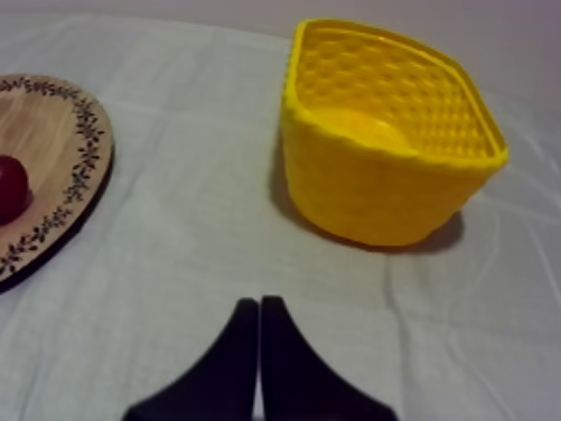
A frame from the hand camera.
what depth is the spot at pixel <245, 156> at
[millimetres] The depth is 413 millimetres.
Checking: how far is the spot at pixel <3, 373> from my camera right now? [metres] Around 0.222 metres.
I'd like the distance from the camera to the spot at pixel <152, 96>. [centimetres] Looks like 45.8 centimetres.
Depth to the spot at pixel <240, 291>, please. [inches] The camera is 12.1 inches from the spot at pixel <240, 291>.
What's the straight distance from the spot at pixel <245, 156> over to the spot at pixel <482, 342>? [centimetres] roughly 27.0 centimetres
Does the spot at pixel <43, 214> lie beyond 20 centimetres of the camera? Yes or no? Yes
